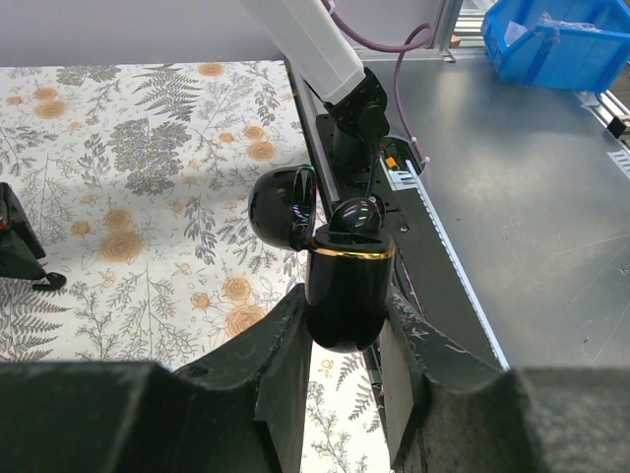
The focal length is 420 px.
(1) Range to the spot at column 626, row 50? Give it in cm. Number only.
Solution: 67.1
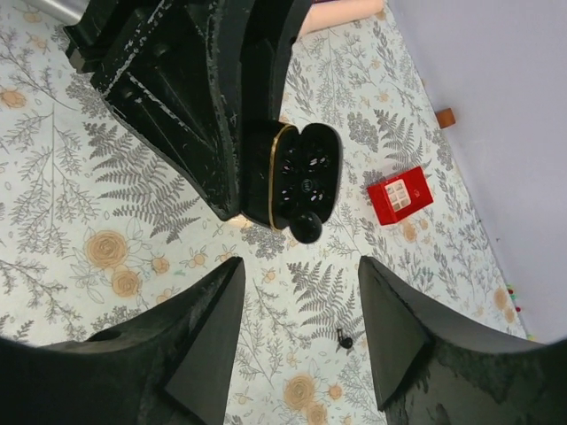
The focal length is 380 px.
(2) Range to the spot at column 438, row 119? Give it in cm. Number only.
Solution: 69.5
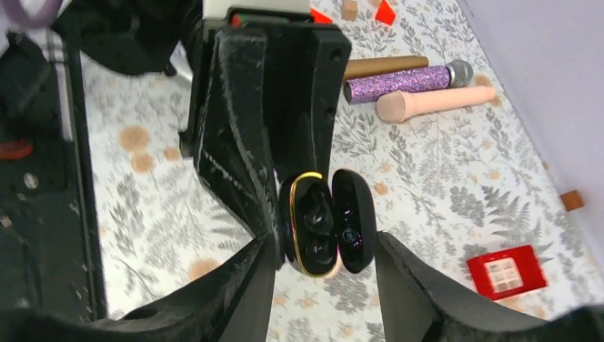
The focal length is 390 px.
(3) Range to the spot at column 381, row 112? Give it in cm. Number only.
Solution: 63.4
